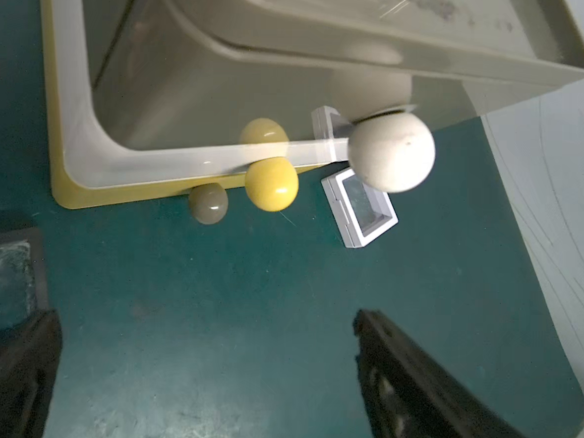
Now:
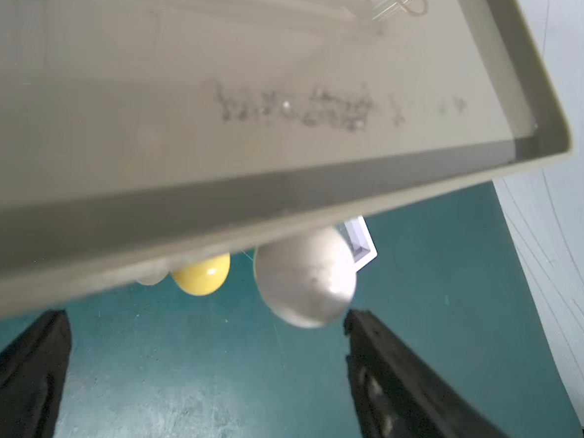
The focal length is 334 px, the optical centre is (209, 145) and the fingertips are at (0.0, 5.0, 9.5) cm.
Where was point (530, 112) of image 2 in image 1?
[556, 45]
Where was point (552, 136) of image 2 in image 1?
[573, 60]
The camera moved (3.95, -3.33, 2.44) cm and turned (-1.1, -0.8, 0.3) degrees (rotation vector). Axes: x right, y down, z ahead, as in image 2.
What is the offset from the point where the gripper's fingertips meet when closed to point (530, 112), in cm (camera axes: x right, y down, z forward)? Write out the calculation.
Same point in image 1: (556, 45)
Lens distortion: small
Without the rotation = (556, 45) rotated by (1.1, 0.8, -0.3) degrees = (567, 35)
Shift in y = 35 - 112 = -77 px
Pixels from centre = 35 - 145 = -110 px
Depth = (focal length × move down - pixels from centre × move ahead) / shift = (334 × (-3.33) - (-110) × 2.44) / (-77) = (-1112.22 - (-268.4)) / (-77) = -843.82 / (-77) = 11.0 cm
Right of the camera = (x - centre x) × depth / focal length = (530 - 209) × 11.0 / 334 = 10.6 cm
Down from the camera = (y - centre y) × depth / focal length = (112 - 145) × 11.0 / 334 = -1.1 cm
From the fingertips = (right, down, depth) - fingertips = (10.6, -1.1, 11.0) - (0.0, 5.0, 9.5) = (10.6, -6.1, 1.5) cm
If I closed now, would that point be between the fingertips? no
